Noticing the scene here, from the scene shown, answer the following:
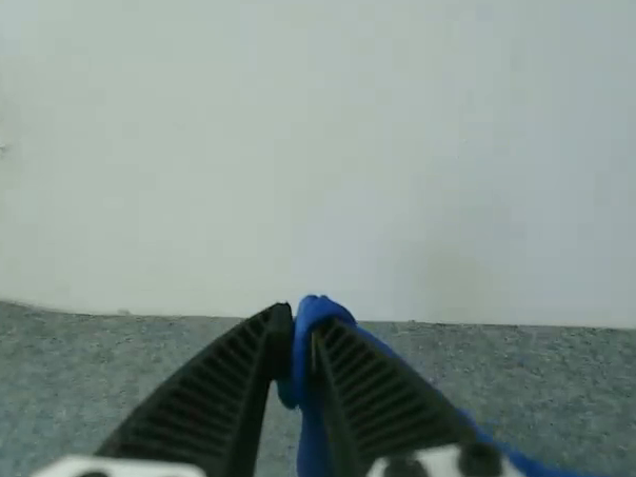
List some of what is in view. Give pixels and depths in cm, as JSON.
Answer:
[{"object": "pale wall", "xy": [324, 145], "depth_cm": 36.7}]

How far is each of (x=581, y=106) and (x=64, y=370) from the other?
0.485 m

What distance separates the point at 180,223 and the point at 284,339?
1.075 feet

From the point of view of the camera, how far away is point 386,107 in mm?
346

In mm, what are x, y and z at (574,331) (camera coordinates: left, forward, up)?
(-239, 442, -86)

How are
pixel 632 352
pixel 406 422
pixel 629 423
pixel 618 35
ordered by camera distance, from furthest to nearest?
pixel 632 352, pixel 629 423, pixel 618 35, pixel 406 422

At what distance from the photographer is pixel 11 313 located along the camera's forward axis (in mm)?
521

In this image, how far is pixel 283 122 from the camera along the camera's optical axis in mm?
360

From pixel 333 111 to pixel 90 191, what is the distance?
0.732 ft

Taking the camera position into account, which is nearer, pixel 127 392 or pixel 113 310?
pixel 127 392

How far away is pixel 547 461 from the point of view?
0.339m

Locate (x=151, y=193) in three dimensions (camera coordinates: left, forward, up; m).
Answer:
(0.142, 0.408, 0.039)

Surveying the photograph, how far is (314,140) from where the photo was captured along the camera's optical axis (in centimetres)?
36.6

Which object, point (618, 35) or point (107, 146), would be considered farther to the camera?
point (107, 146)

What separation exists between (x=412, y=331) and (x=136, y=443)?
0.400 meters

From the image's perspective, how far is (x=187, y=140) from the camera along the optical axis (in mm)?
376

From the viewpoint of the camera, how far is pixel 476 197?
0.380m

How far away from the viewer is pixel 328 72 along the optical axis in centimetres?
33.6
